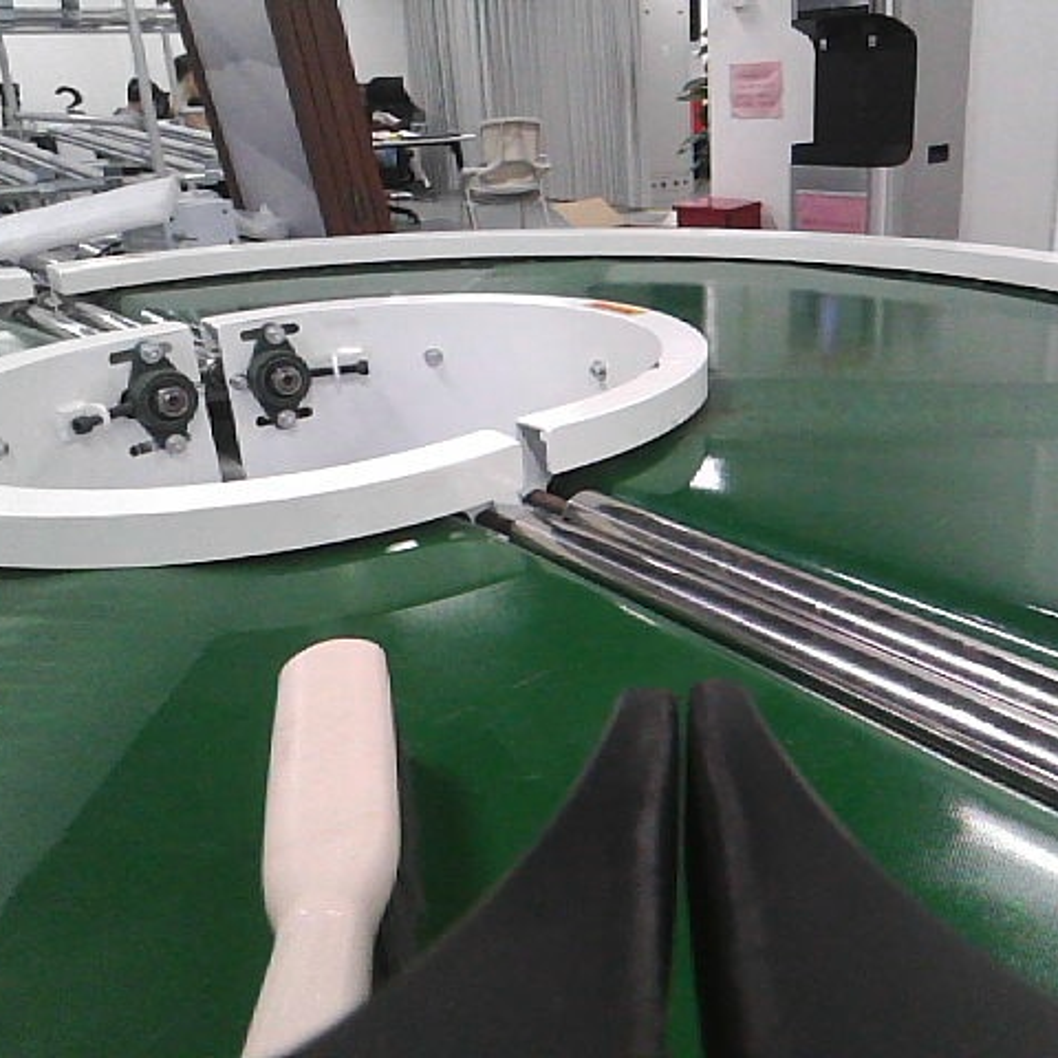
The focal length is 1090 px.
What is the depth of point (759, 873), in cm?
8.1
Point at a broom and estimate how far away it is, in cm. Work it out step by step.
Position in the image: (329, 825)
Endpoints: (263, 845), (399, 856)
Size in pixels = √((399 − 263)² + (856 − 845)²) = 136 px
True size ≈ 4.0 cm
Distance from the camera = focal length × true size / size in pixels = 1090 × 4.0 / 136 = 32.1 cm
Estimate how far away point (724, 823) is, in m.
0.090
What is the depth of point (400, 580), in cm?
58.7
